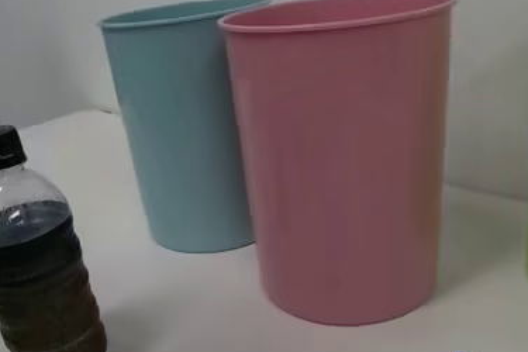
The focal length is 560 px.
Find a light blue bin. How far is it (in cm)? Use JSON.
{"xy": [172, 82], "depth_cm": 46.5}
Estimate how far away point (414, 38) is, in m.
0.324
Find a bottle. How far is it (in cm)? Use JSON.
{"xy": [24, 241], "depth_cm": 34.2}
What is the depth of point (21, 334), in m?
0.370
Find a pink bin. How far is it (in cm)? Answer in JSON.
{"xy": [344, 133], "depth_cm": 34.7}
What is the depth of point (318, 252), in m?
0.392
